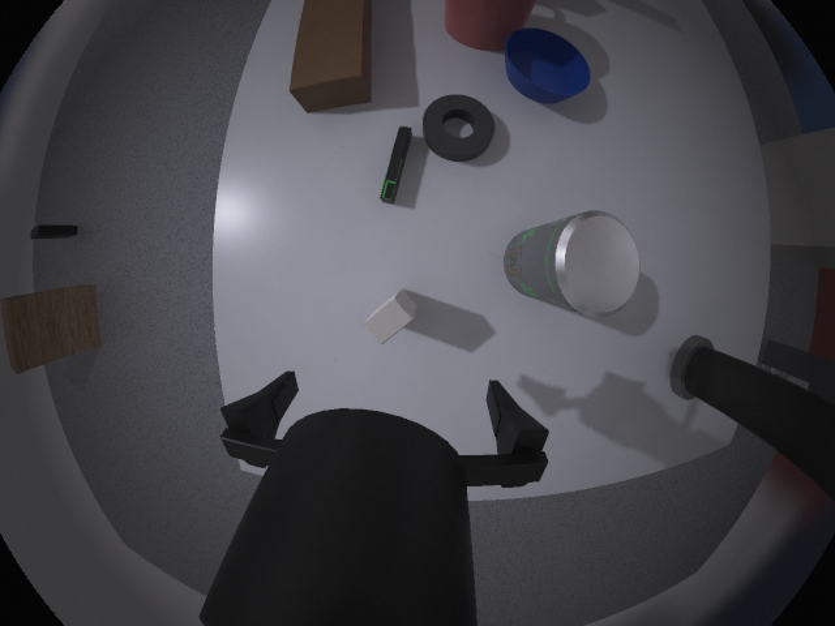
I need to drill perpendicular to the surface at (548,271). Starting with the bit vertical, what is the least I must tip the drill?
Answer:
approx. 90°
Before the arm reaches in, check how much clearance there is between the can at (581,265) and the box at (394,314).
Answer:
approx. 8.9 centimeters
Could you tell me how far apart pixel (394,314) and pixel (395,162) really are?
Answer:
approx. 13.9 centimeters
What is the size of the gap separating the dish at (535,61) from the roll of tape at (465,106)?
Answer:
approx. 4.9 centimeters
